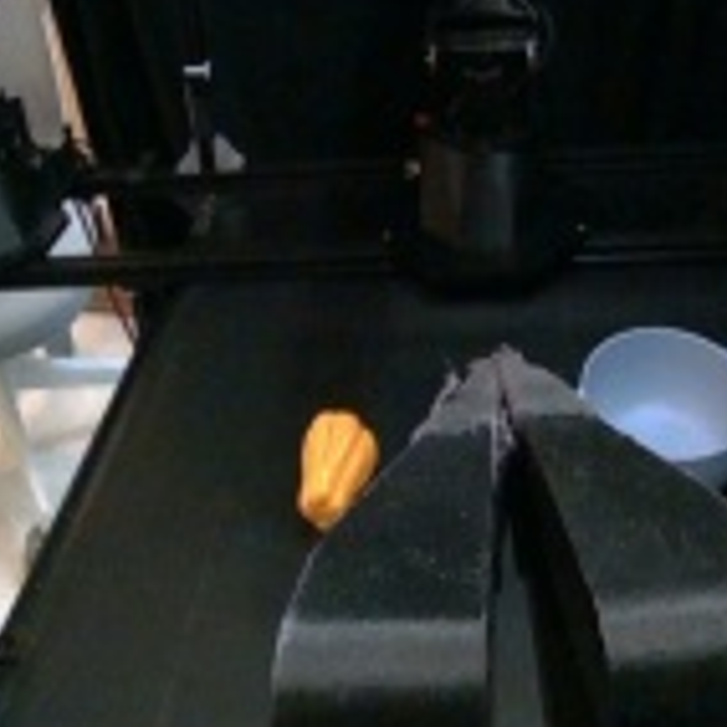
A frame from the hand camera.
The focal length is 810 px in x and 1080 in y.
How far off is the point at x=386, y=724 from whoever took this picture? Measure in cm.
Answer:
7.2 centimetres
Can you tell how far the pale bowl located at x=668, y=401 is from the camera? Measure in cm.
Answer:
59.1 centimetres
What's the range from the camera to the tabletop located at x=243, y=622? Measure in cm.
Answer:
51.4 centimetres
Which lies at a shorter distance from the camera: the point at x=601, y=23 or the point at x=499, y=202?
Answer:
the point at x=499, y=202
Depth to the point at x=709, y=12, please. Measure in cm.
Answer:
81.6 centimetres
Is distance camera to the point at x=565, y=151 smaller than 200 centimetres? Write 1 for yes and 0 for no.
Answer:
1
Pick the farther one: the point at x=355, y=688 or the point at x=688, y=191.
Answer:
the point at x=688, y=191
